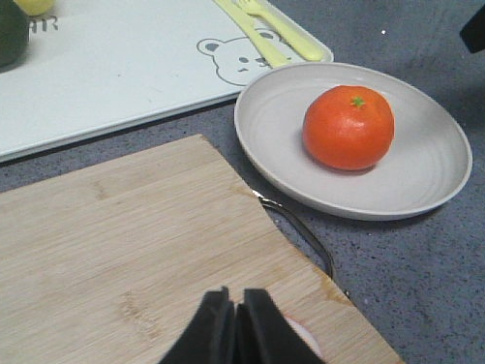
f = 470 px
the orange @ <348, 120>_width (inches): 2.7
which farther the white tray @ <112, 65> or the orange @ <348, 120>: white tray
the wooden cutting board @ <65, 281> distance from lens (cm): 28.1
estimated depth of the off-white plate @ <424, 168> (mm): 411
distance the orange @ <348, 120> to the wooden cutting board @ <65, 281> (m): 0.232
